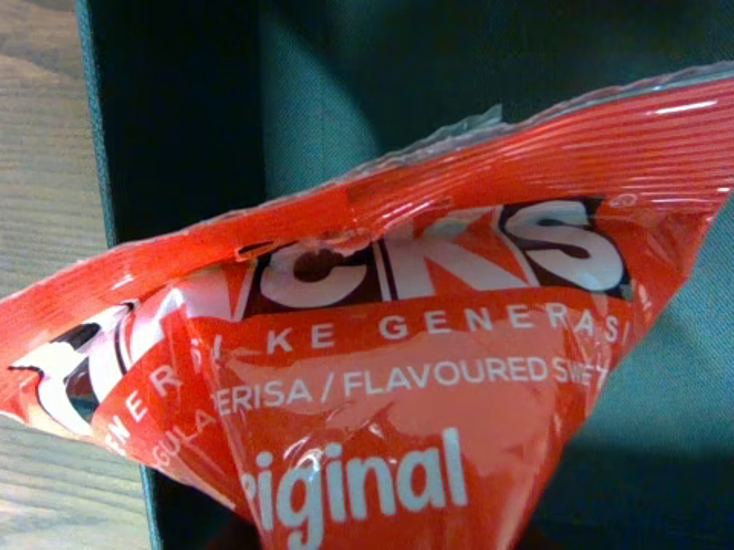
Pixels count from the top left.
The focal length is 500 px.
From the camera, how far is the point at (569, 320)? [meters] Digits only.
0.078

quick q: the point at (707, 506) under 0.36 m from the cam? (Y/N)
Y

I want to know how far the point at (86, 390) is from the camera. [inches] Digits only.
3.6

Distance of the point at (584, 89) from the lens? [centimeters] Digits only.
13.8

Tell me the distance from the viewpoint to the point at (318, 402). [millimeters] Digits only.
70

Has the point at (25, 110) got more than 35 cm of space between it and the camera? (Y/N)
N

